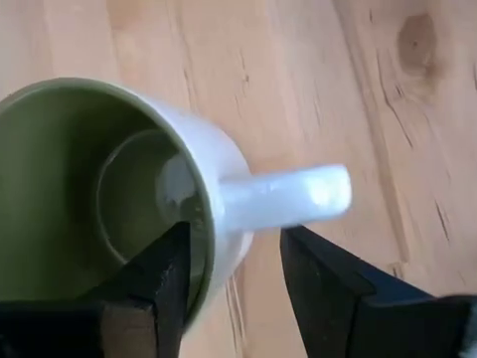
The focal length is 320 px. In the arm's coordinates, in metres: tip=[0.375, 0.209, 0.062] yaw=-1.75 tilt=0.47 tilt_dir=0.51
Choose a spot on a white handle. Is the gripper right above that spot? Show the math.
White handle: pixel (286, 194)
Where the gripper would land: (238, 234)
Gap right in the picture ~ 0.017 m
Gap up in the picture ~ 0.015 m
Picture right, in the arm's axes = (cos(yaw), sin(yaw)) = (cos(-1.75), sin(-1.75)) = (-0.178, -0.984)
Picture up, in the arm's axes = (-sin(yaw), cos(yaw)) = (0.984, -0.178)
Move = gap right * picture right + gap up * picture up = 0.017 * (-0.178, -0.984) + 0.015 * (0.984, -0.178) = (0.012, -0.019) m
Goal = tip + move = (0.375, 0.209) + (0.012, -0.019) = (0.387, 0.190) m
Length of the move = sqrt(0.012**2 + (-0.019)**2) = 0.022 m
Lined up (within 0.02 m)? 0.022 >= 0.02, so no
